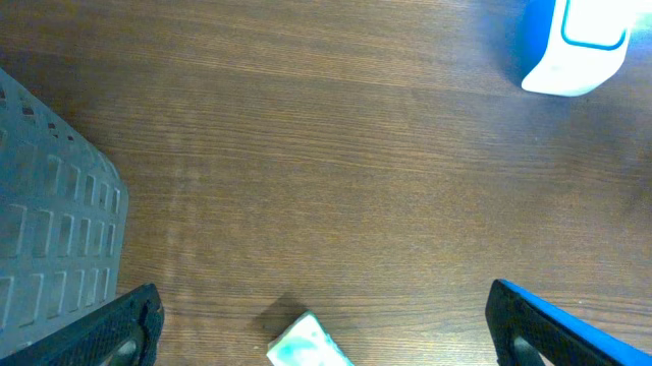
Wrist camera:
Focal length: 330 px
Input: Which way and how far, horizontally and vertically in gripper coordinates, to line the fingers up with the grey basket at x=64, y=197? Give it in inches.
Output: left by 6.8 inches; down by 1.2 inches
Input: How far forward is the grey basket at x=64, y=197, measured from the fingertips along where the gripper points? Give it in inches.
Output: roughly 4.6 inches
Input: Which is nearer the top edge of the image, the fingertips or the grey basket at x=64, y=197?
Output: the grey basket at x=64, y=197
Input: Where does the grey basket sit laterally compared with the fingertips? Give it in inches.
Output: left by 6.8 inches
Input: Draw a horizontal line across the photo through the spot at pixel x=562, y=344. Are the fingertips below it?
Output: no
